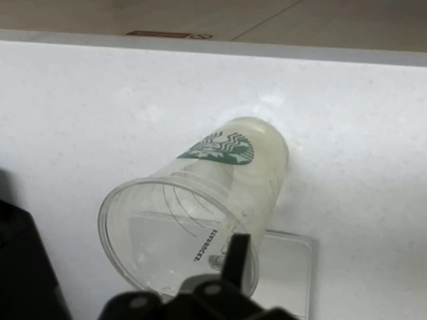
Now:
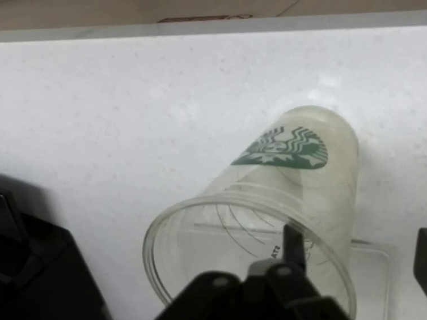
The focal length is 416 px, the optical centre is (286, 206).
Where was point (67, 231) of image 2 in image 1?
[28, 213]
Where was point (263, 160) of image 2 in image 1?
[199, 155]
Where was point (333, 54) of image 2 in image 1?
[269, 77]
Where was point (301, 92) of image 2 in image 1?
[243, 104]
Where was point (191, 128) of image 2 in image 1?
[150, 128]
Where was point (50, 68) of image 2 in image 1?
[27, 65]
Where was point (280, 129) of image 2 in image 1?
[219, 133]
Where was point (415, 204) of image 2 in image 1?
[333, 204]
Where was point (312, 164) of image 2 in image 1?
[238, 161]
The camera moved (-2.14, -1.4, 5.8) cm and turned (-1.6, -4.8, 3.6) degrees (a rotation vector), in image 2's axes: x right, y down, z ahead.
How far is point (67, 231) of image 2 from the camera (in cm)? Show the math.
Match in image 1: (28, 213)
Lens distortion: small
Corrected for the turn = (28, 213) rotated by (1.6, 4.8, -3.6) degrees = (75, 216)
Shift in y = 216 − 231 = -15 px
Pixels from centre = 216 − 206 = 10 px
Depth = (focal length × move down − pixels from centre × move ahead) / shift = (416 × (-1.4) − 10 × 5.8) / (-15) = (-582.4 − 58) / (-15) = -640.4 / (-15) = 42.7 cm
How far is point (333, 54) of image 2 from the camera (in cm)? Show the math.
Match in image 1: (269, 77)
Lens distortion: small
Corrected for the turn = (269, 77) rotated by (1.6, 4.8, -3.6) degrees = (295, 64)
Shift in x = 295 − 333 = -38 px
Pixels from centre = 295 − 286 = 9 px
Depth = (focal length × move right − pixels from centre × move ahead) / shift = (416 × (-2.14) − 9 × 5.8) / (-38) = (-890.24 − 52.2) / (-38) = -942.44 / (-38) = 24.8 cm
